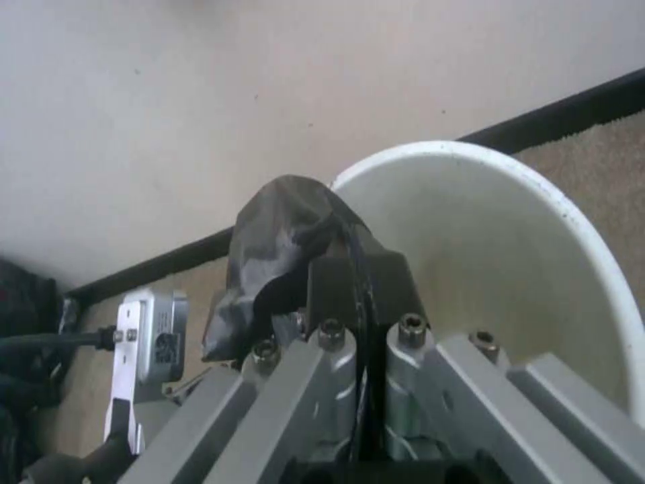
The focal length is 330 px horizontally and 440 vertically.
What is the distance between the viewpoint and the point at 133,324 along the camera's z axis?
256mm

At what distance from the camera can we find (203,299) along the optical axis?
0.694 meters

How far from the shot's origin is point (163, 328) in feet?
0.870

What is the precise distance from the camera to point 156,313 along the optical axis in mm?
261

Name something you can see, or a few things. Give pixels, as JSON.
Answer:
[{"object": "trash bin", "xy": [537, 222]}]

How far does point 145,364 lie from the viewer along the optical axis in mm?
251
